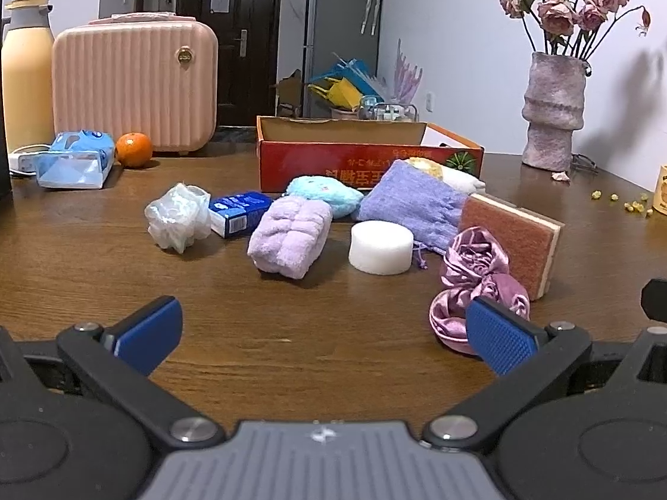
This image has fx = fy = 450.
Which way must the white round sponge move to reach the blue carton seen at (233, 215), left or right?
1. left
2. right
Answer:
1. left
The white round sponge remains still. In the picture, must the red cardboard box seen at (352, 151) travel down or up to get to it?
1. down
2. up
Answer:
1. down
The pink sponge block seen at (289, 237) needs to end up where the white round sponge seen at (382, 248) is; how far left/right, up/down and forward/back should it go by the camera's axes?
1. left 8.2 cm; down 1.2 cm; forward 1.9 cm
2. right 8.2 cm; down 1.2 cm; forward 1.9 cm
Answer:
2. right 8.2 cm; down 1.2 cm; forward 1.9 cm
